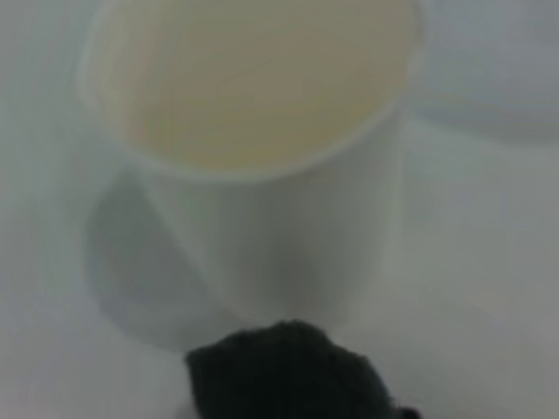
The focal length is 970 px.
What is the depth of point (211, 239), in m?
0.209
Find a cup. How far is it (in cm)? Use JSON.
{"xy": [246, 70], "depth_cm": 24.0}
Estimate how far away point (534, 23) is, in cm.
29.3
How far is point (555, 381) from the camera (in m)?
0.227
